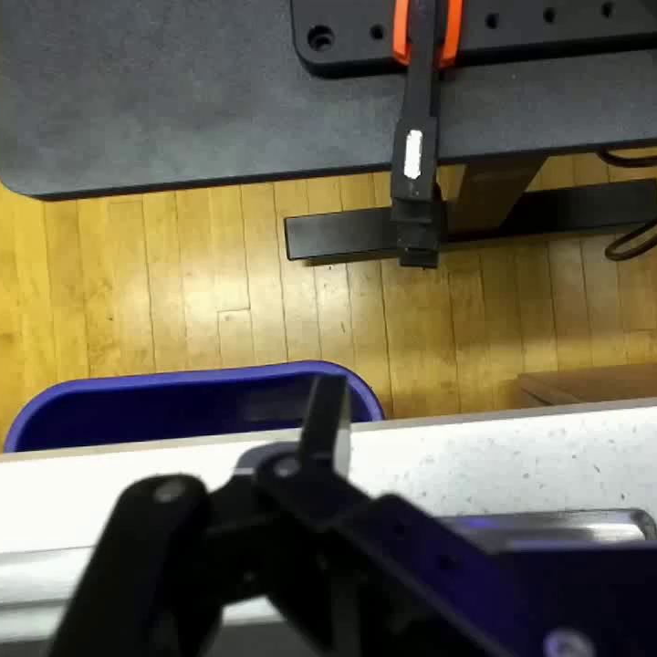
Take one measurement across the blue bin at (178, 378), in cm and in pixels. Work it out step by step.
Actual size ≈ 35.8 cm
Edges: (15, 418), (370, 388)
Apparent size = √((370 − 15)² + (418 − 388)²) = 356 px
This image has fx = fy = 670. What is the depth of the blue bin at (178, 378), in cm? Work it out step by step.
Distance from the camera = focal length × actual size / apparent size = 670 × 35.8 / 356 = 67.4 cm
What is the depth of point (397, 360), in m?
1.154
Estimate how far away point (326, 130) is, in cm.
30.5
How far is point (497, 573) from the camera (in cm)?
7.9
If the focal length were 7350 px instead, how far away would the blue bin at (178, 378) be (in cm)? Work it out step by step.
Distance from the camera = focal length × actual size / apparent size = 7350 × 35.8 / 356 = 739.1 cm
